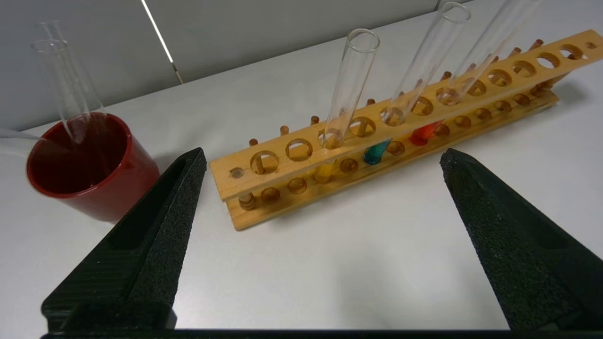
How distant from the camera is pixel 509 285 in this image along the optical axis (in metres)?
0.083

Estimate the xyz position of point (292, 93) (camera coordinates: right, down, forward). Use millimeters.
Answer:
(-8, -94, 389)

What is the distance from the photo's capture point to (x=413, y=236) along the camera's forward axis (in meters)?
0.303

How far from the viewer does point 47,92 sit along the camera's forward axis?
0.344m

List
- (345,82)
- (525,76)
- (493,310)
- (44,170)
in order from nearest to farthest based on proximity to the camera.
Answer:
(345,82), (44,170), (493,310), (525,76)

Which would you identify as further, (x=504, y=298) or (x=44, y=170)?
(x=44, y=170)

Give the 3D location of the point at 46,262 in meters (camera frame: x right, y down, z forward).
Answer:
(-0.245, 0.093, 0.293)

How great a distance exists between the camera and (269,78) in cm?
40.2

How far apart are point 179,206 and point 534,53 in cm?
36.9

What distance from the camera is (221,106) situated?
0.380m

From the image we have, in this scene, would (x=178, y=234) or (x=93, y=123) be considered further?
(x=93, y=123)

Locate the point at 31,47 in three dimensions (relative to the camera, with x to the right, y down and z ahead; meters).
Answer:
(-0.268, -0.120, 0.302)

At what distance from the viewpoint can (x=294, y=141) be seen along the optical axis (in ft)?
0.833

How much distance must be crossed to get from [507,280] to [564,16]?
22.80 inches

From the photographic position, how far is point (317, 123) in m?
0.279

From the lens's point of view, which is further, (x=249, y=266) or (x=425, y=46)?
(x=249, y=266)

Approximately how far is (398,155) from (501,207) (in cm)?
25.1

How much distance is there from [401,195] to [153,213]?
0.283 meters

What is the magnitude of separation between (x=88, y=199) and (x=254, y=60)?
276mm

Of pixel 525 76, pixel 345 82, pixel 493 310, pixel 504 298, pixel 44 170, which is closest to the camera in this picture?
pixel 504 298

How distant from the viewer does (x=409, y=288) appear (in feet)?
0.919

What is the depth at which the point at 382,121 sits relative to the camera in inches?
10.29
